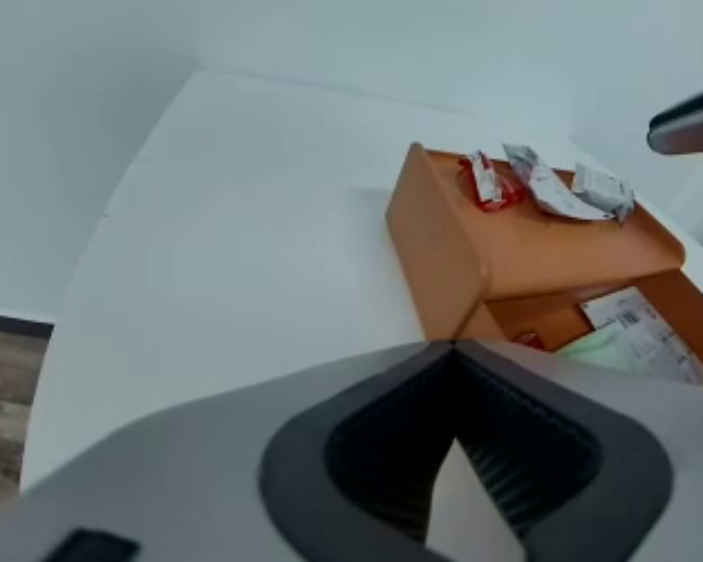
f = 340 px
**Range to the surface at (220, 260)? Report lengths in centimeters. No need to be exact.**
24 cm.

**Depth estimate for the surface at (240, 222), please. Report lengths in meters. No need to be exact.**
Estimated at 0.27 m.

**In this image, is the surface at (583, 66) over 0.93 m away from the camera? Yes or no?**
no

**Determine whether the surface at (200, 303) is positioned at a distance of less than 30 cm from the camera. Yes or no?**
yes

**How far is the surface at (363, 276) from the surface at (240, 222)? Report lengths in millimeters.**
104 mm

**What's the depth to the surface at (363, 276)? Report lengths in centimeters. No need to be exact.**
Roughly 26 cm.

